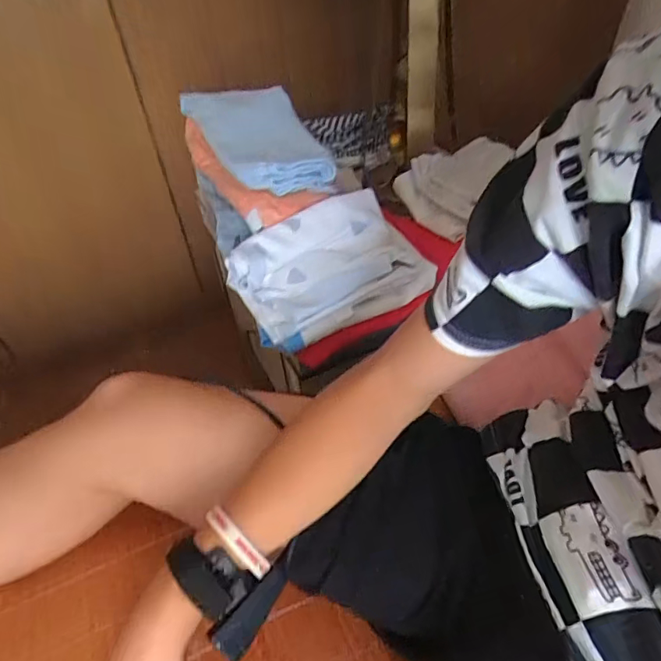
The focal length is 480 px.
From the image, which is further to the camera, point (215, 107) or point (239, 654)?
point (215, 107)

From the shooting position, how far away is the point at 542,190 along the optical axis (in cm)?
25.8

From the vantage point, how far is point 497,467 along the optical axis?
416 millimetres

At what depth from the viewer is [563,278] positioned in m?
0.281

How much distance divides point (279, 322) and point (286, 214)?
0.160 m

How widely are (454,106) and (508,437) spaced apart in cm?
64.6

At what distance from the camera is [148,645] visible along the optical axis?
331 mm

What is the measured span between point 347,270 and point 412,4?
0.376m

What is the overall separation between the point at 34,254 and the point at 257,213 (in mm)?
1257

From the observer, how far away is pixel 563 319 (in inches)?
12.65

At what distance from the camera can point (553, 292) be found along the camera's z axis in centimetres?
29.0

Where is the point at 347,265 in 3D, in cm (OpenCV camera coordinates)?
(2.2, -8.6, 63.9)

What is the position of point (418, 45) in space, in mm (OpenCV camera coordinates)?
(127, -413, 701)

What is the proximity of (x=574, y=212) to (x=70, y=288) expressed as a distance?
6.022 feet

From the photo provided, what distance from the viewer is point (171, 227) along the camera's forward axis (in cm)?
146.0

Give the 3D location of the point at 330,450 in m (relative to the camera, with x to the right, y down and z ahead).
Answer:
(0.000, 0.099, 0.400)

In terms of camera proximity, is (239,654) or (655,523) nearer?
(655,523)

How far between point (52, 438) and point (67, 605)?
0.557 feet

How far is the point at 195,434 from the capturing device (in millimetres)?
468

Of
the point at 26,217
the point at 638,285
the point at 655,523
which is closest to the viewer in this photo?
the point at 638,285

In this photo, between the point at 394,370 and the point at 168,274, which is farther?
the point at 168,274

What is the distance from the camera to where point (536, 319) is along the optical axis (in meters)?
0.315

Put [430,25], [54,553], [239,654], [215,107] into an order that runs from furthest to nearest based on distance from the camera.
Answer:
[215,107] > [430,25] > [54,553] > [239,654]
